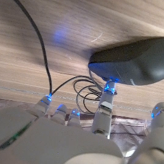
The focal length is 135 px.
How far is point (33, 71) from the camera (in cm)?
25.0
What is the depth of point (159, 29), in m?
0.119
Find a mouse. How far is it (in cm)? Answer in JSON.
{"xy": [138, 61], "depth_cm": 12.9}
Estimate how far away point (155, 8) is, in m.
0.100
